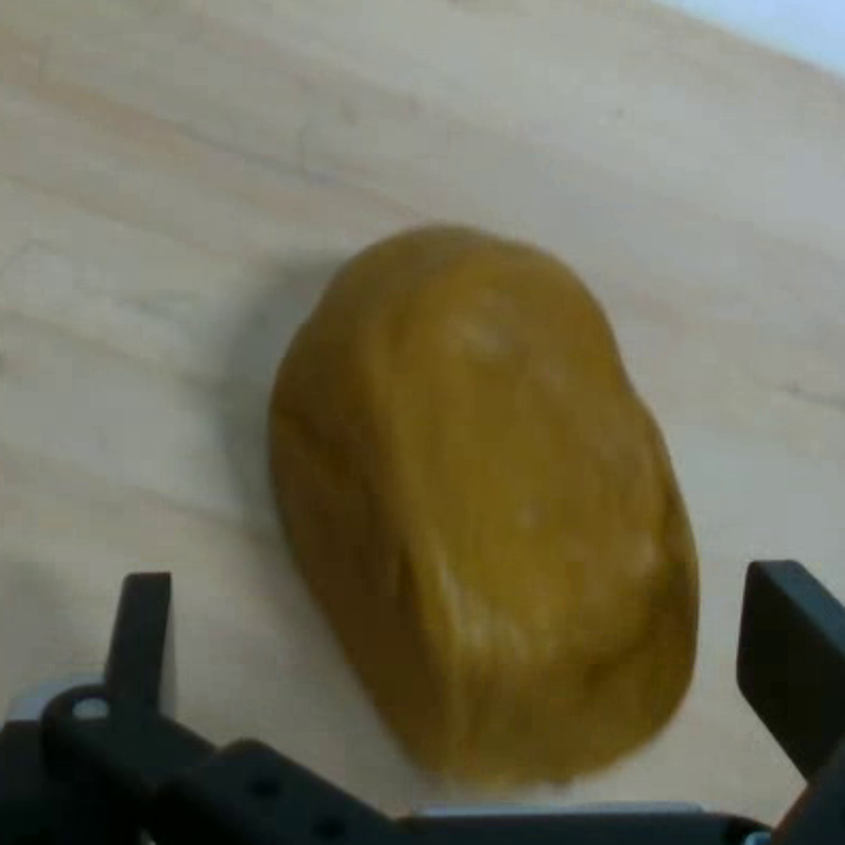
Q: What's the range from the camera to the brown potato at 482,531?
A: About 0.192 m.
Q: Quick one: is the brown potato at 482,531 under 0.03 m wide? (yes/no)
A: No.
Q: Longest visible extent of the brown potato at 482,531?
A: About 0.095 m.
